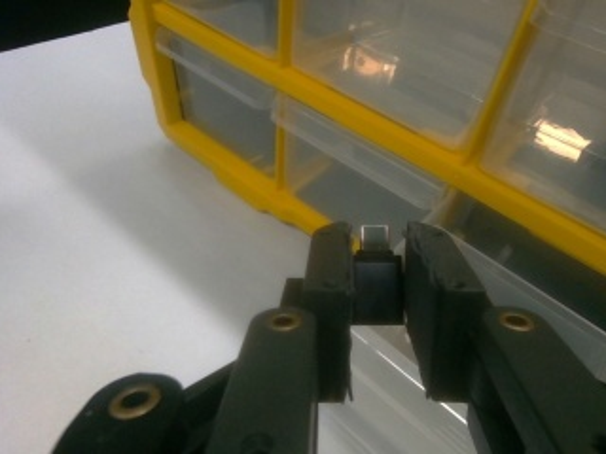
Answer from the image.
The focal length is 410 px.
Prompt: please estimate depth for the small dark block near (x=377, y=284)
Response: 8.6 centimetres

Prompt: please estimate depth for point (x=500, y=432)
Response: 6.0 centimetres

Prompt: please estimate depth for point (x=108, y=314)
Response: 26.3 centimetres

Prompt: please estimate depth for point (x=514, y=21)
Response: 14.9 centimetres

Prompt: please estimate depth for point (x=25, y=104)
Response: 40.7 centimetres

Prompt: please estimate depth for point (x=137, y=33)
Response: 31.4 centimetres

